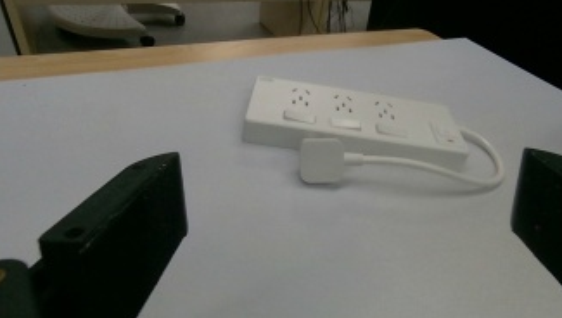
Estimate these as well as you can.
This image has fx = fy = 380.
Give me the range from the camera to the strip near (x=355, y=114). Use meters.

0.362 metres

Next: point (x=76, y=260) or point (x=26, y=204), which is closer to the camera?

point (x=76, y=260)

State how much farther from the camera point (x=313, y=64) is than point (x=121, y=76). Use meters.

0.081 metres

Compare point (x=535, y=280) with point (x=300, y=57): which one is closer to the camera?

point (x=535, y=280)

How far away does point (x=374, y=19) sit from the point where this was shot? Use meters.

1.565 metres

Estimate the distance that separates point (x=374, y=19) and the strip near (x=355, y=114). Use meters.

1.365 metres

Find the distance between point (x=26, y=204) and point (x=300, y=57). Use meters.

0.347 metres

